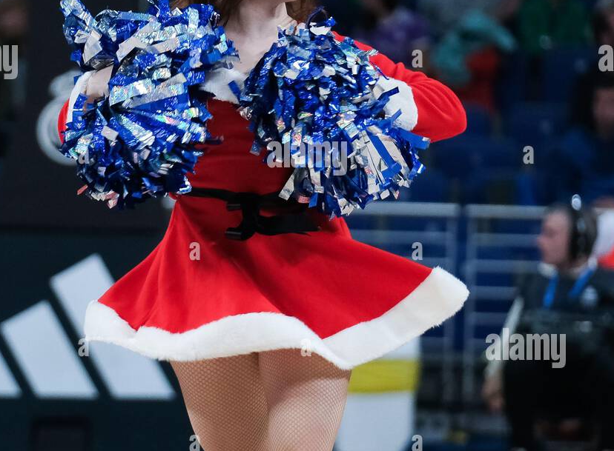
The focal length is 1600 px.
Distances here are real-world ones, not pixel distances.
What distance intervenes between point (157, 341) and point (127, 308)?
0.16 metres

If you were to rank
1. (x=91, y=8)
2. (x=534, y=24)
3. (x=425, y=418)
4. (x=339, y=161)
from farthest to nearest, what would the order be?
(x=534, y=24), (x=425, y=418), (x=91, y=8), (x=339, y=161)

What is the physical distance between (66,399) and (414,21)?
334cm

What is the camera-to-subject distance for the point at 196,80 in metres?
2.92

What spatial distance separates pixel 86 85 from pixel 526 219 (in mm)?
4237

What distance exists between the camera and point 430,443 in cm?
622

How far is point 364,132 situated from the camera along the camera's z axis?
295 cm

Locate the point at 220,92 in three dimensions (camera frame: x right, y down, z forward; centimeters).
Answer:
(-16, -25, 298)

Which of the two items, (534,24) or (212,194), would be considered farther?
(534,24)

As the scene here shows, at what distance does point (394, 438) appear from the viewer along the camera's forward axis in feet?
19.9

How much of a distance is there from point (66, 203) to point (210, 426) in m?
2.39

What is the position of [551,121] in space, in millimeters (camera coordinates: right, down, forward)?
(1156, -494, 7577)

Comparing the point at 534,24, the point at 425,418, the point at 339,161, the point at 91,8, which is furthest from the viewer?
the point at 534,24

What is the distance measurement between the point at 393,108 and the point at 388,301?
0.38 m

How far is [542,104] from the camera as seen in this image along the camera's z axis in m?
7.92

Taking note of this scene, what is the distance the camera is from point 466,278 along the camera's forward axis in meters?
6.53

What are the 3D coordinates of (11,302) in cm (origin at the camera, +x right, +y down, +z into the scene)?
(-98, 26, 535)

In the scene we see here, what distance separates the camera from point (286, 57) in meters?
2.94

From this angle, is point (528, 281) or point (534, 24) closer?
point (528, 281)

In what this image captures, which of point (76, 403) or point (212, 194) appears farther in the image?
point (76, 403)

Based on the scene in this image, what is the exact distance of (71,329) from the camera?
533 centimetres

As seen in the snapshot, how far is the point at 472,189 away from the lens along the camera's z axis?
23.6 feet

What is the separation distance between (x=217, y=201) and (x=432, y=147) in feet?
14.6
